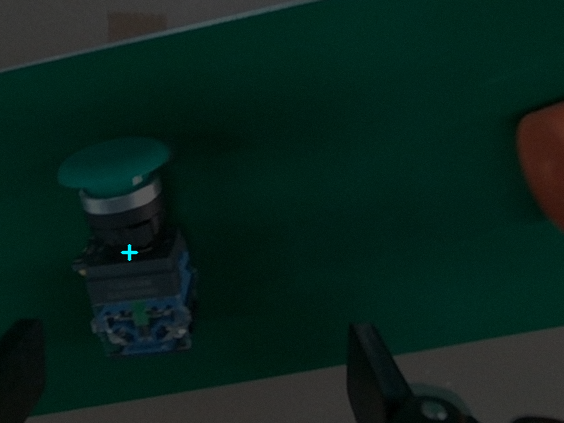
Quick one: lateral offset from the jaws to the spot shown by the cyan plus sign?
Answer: left 1.0 inches
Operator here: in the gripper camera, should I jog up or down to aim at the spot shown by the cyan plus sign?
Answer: up
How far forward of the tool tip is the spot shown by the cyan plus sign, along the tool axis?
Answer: 0.8 inches
